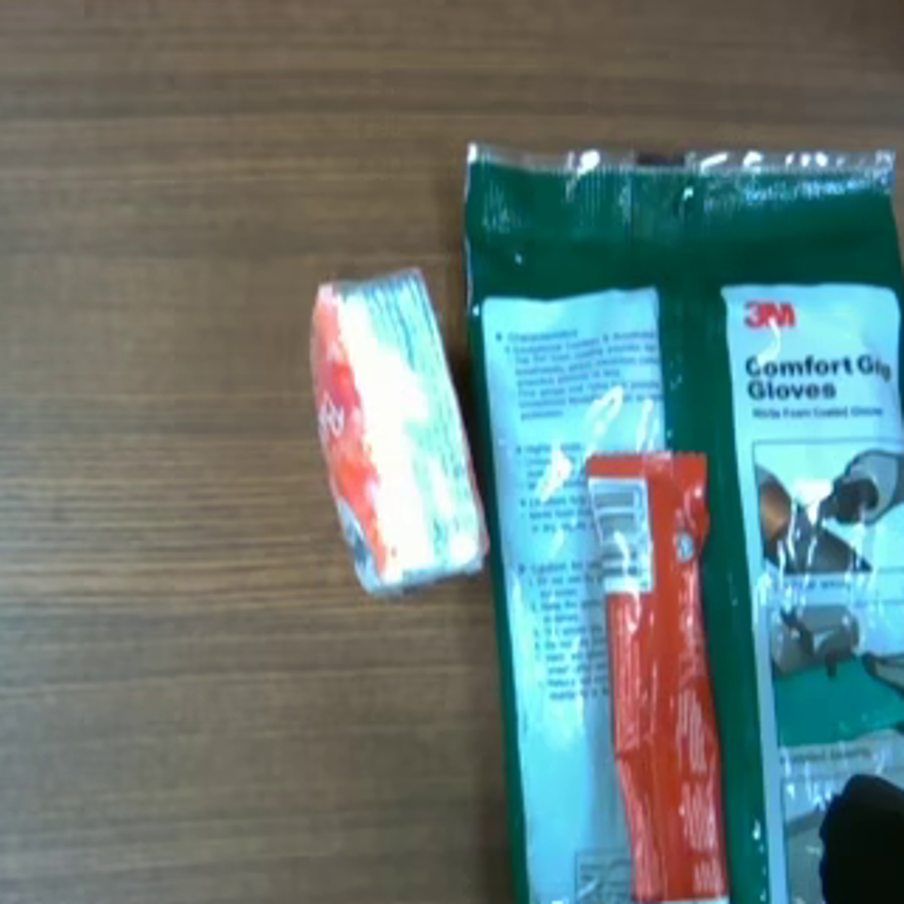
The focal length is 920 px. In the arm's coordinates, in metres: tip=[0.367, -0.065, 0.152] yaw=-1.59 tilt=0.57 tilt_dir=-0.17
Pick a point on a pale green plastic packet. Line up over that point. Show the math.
Pale green plastic packet: pixel (688, 322)
Where the gripper would land: (296, 693)
Error right in the image ≈ 0.111 m
Error up in the image ≈ 0.107 m
Image right, in the arm's axes = (cos(yaw), sin(yaw)) = (cos(-1.59), sin(-1.59)) = (-0.019, -1.000)
Image up, in the arm's axes = (-sin(yaw), cos(yaw)) = (1.000, -0.019)
Move = error right × image right + error up × image up = 0.111 × (-0.019, -1.000) + 0.107 × (1.000, -0.019) = (0.105, -0.113) m
New position = tip + move = (0.367, -0.065) + (0.105, -0.113) = (0.472, -0.178) m
Length of the move = √(0.105² + (-0.113)²) = 0.154 m
Lined up to begin with (within 0.02 m)? 0.154 ≥ 0.02, so no
